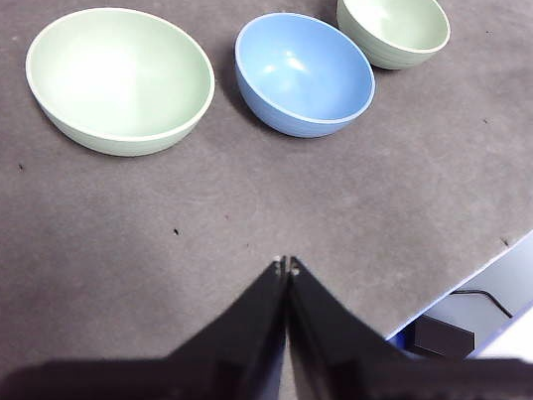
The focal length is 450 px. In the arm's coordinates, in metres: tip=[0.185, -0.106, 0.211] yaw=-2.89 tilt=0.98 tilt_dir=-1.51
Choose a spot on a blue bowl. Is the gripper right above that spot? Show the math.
Blue bowl: at (304, 75)
Where the gripper would land: (200, 393)
Error right in the image ≈ 0.074 m
Error up in the image ≈ 0.306 m
Image right, in the arm's axes = (cos(yaw), sin(yaw)) = (cos(-2.89), sin(-2.89)) = (-0.969, -0.249)
Image up, in the arm's axes = (-sin(yaw), cos(yaw)) = (0.249, -0.969)
Move = error right × image right + error up × image up = 0.074 × (-0.969, -0.249) + 0.306 × (0.249, -0.969) = (0.004, -0.315) m
Goal = tip + move = (0.185, -0.106) + (0.004, -0.315) = (0.189, -0.421) m
Distance to move = √(0.004² + (-0.315)²) = 0.315 m
Lined up (within 0.02 m)? 0.315 ≥ 0.02, so no
